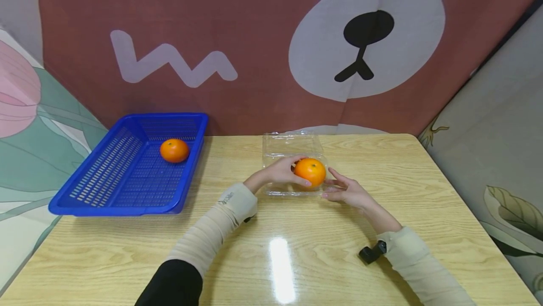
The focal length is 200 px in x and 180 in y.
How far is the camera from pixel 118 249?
44.1 centimetres

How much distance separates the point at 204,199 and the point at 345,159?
1.377 ft

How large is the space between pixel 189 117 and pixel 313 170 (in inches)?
16.14

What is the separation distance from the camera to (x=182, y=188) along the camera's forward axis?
42.2 cm

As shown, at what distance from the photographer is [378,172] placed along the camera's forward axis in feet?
1.855

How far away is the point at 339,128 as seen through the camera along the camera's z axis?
2.131 feet

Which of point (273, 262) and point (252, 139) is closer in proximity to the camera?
point (273, 262)

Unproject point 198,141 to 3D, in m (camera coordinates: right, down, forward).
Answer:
(-0.188, -0.035, 0.527)

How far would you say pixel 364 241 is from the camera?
0.438 m

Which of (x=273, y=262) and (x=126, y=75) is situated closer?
(x=273, y=262)

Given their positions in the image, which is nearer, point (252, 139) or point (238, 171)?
point (238, 171)

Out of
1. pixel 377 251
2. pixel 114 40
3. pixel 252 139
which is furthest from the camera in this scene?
pixel 252 139

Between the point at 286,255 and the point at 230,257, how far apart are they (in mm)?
117

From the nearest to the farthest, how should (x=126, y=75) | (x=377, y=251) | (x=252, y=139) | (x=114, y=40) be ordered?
(x=377, y=251)
(x=114, y=40)
(x=126, y=75)
(x=252, y=139)

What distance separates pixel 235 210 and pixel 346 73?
1.445 feet

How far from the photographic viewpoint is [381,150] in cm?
61.8

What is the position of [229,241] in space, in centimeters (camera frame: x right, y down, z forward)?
(-9.0, 21.8, 44.5)

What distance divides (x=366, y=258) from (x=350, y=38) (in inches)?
19.85

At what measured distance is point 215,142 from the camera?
0.669 metres

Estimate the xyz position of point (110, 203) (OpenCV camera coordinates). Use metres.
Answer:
(-0.408, 0.143, 0.513)

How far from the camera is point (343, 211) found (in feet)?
1.610

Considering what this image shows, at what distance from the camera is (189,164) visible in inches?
18.62

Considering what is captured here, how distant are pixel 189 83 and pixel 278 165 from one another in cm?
32.7
